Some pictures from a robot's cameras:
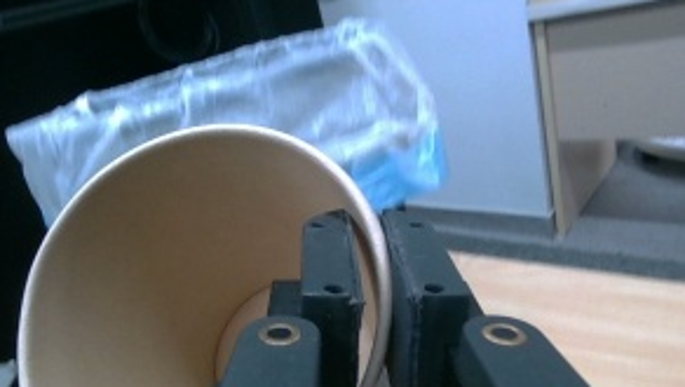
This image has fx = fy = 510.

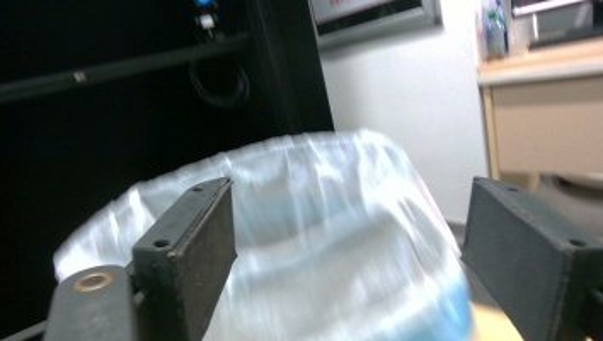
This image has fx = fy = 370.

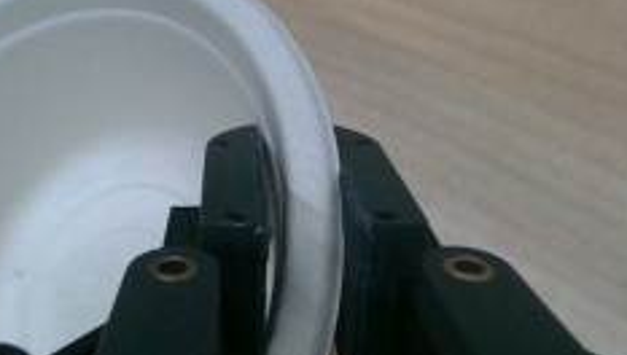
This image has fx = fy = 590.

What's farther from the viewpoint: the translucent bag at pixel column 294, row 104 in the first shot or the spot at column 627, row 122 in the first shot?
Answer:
The spot at column 627, row 122 in the first shot, I'd say.
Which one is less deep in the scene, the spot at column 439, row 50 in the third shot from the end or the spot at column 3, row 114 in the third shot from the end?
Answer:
The spot at column 3, row 114 in the third shot from the end is closest.
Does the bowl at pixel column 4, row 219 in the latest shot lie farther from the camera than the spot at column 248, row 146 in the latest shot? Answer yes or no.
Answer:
yes
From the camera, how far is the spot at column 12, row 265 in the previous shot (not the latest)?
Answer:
4 ft from the camera.
